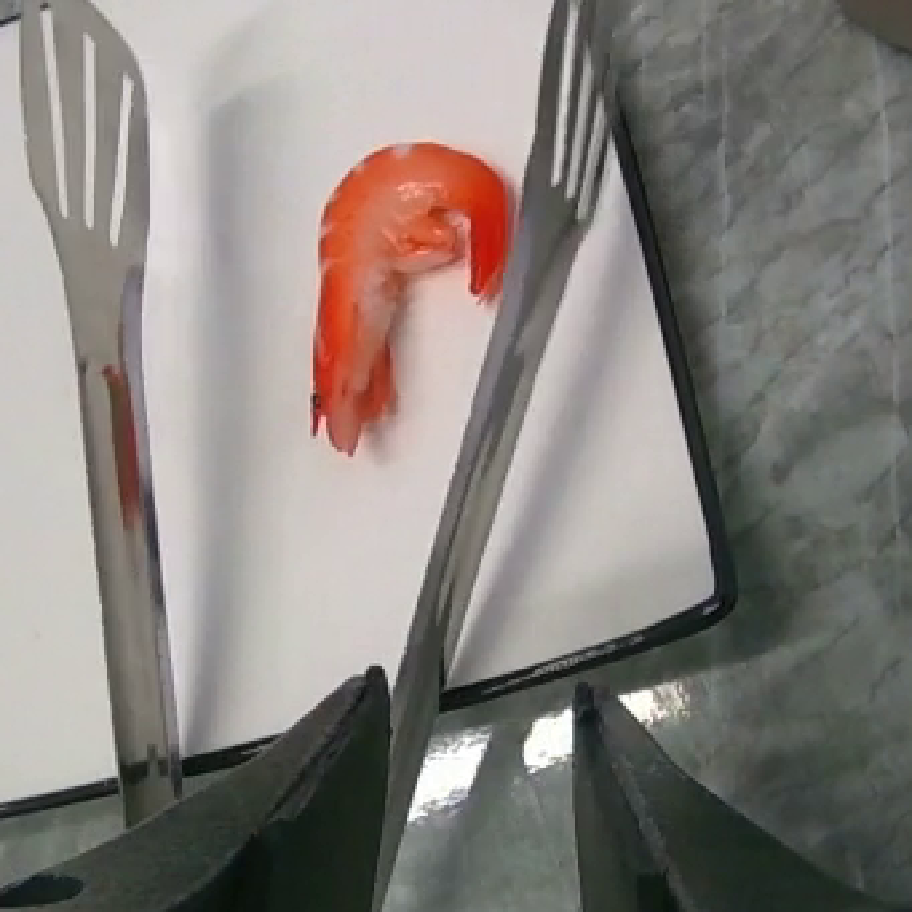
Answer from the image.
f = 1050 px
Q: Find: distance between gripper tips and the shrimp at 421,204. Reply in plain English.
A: The shrimp at 421,204 lies roughly 135mm from the fingertips.
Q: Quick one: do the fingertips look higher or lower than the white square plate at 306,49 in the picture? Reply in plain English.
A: In the picture, the fingertips appear lower than the white square plate at 306,49.
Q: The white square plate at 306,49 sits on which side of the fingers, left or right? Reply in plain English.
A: The white square plate at 306,49 lies to the gripper's left.
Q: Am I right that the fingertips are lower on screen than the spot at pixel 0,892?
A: No.
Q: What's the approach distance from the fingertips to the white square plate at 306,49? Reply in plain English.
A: Ignoring sideways offset, the white square plate at 306,49 is ahead of the fingertips along the gripper's pointing direction by 184mm.
